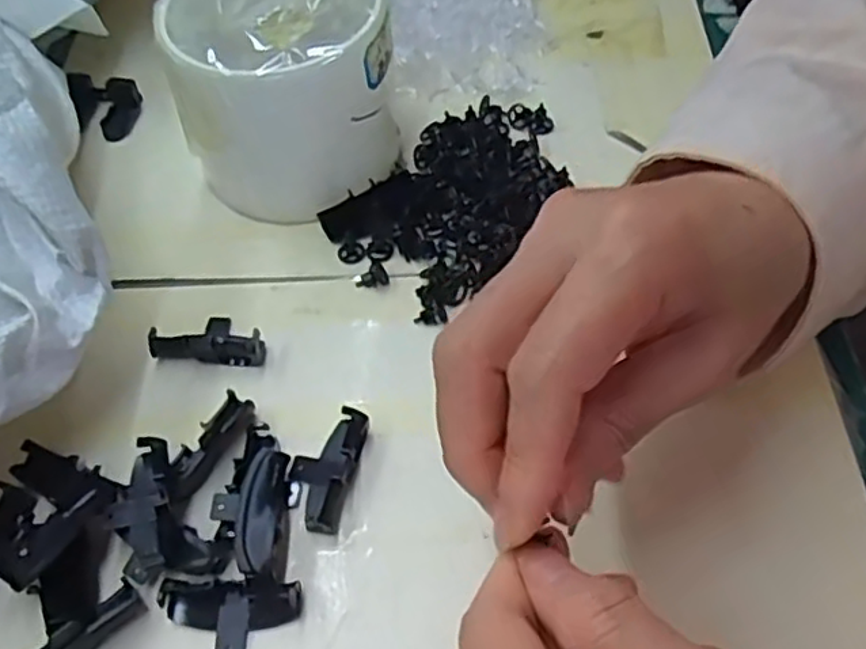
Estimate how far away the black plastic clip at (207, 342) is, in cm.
29.4
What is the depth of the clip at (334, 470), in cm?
26.0
